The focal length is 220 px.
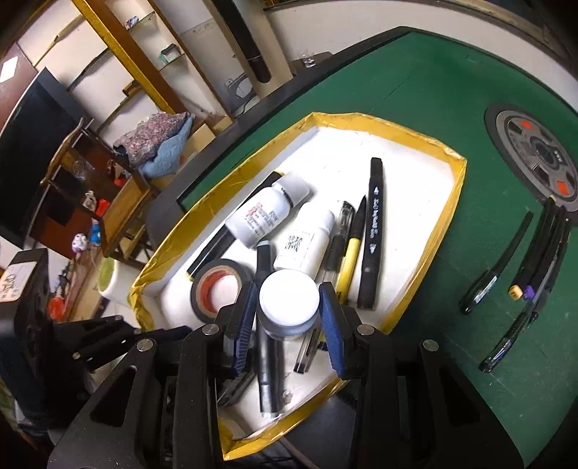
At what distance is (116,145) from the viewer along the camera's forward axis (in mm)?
1028

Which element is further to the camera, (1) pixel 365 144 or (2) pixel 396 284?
(1) pixel 365 144

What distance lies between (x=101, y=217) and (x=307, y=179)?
133.7 centimetres

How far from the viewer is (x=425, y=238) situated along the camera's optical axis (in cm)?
15.1

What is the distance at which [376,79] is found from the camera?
0.273 m

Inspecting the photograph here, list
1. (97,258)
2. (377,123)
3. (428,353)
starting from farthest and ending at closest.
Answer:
(97,258), (377,123), (428,353)

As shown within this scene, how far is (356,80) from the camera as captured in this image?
11.23 inches

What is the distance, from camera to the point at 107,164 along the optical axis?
107.9 cm

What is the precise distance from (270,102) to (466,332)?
382 mm

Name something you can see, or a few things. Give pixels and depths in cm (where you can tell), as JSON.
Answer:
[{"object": "yellow pen", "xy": [349, 260], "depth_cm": 15.4}, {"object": "round grey disc", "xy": [538, 159]}, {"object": "black tape roll", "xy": [231, 269], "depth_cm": 16.9}]

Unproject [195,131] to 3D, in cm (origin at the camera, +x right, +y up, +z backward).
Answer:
(-58.3, 67.7, -124.2)

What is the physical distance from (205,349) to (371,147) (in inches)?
8.85

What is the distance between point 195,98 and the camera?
143.1 cm

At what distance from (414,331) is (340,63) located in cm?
43.8

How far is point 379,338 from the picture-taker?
0.070 metres

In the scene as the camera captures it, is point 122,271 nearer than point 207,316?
No

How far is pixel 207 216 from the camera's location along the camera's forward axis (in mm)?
201

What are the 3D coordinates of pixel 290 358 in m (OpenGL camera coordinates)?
(0.003, -0.086, -0.139)
